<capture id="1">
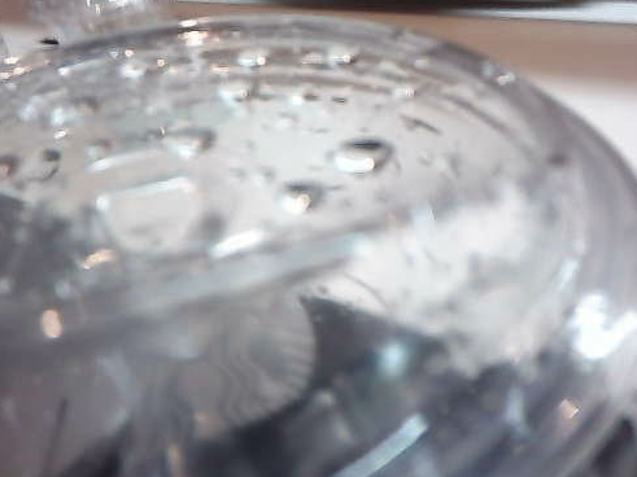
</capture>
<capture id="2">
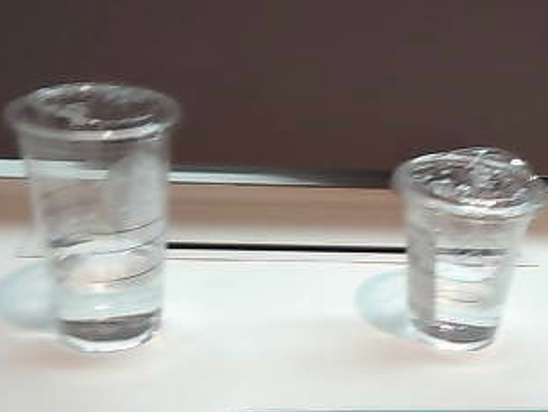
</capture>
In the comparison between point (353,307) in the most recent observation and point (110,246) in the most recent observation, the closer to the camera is point (110,246) in the most recent observation.
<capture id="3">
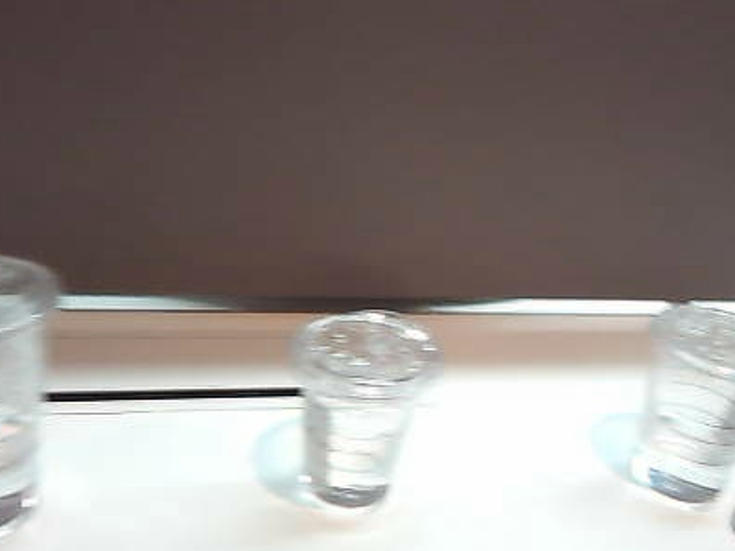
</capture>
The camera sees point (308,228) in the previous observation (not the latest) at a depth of 68.2cm.
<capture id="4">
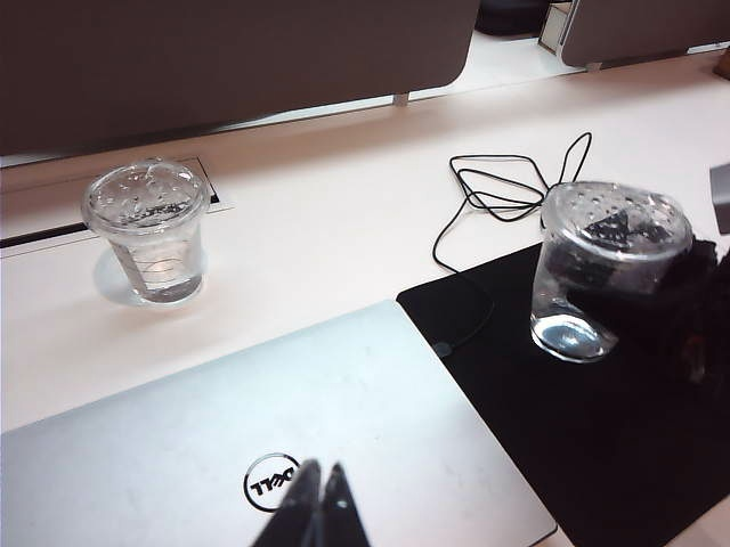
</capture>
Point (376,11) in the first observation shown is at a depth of 55.9cm.
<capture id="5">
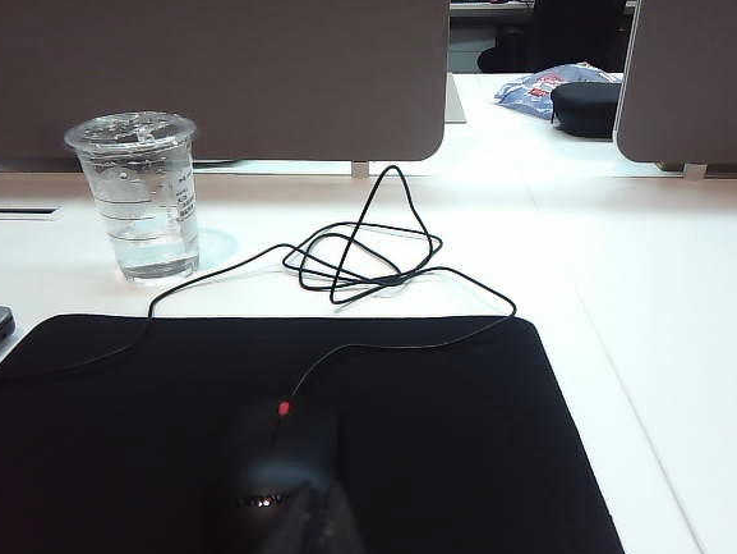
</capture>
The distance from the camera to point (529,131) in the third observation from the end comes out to 72.1cm.
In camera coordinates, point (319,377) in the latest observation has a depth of 36.9cm.
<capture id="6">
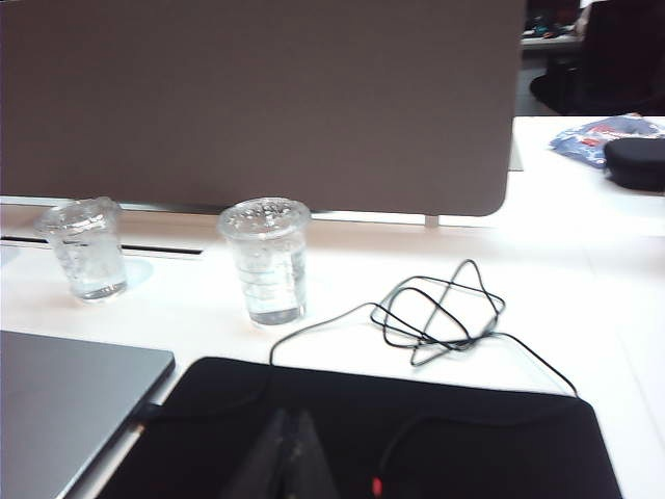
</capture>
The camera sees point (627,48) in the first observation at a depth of 42.5cm.
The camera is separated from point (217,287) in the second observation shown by 58.6cm.
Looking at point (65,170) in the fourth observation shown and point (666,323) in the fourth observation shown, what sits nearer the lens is point (666,323) in the fourth observation shown.
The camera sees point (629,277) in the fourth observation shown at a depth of 34.7cm.
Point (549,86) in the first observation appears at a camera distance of 40.0cm.
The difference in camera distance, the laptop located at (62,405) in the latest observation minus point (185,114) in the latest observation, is -31.0cm.
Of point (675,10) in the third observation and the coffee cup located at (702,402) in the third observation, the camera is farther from point (675,10) in the third observation.
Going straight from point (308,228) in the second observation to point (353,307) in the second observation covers 13.4cm.
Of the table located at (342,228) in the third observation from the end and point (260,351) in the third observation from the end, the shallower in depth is point (260,351) in the third observation from the end.
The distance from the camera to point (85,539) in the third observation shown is 49.9cm.
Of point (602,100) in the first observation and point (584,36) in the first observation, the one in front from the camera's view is point (602,100) in the first observation.
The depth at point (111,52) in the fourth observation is 54.9cm.
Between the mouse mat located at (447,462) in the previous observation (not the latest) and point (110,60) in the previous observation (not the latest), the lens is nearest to the mouse mat located at (447,462) in the previous observation (not the latest).
